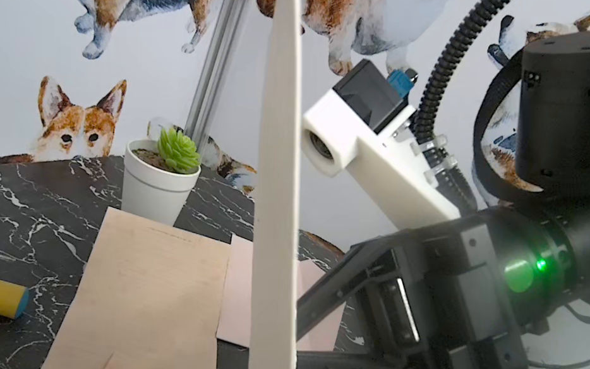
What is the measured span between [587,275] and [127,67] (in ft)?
2.144

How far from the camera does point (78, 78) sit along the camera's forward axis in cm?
60.8

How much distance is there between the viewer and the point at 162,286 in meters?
0.423

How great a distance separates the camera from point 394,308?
0.570 ft

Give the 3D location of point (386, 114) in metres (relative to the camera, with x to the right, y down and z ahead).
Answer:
(0.041, -0.028, 0.197)

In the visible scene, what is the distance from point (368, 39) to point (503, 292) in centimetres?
59.3

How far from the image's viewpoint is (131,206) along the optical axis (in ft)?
1.683

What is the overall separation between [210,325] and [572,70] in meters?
0.361

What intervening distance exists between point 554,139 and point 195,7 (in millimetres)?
663

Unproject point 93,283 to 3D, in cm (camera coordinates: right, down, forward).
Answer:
(-19.4, 9.0, 39.6)

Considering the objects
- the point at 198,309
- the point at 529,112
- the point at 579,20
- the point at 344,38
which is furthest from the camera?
the point at 344,38

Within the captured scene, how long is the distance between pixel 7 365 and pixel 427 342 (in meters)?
0.306

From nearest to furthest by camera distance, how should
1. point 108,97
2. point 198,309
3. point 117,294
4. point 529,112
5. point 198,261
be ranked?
point 529,112, point 117,294, point 198,309, point 198,261, point 108,97

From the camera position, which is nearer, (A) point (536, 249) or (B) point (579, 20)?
(A) point (536, 249)

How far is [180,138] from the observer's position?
0.523 m

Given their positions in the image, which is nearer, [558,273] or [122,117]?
[558,273]

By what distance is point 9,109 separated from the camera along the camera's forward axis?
540mm

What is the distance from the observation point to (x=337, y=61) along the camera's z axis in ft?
2.384

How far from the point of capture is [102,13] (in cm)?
59.9

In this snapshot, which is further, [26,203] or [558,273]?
[26,203]

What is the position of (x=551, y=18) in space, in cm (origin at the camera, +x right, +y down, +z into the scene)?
(33.1, -19.6, 58.7)

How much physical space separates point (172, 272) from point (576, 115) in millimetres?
372

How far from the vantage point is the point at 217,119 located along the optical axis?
0.846 meters
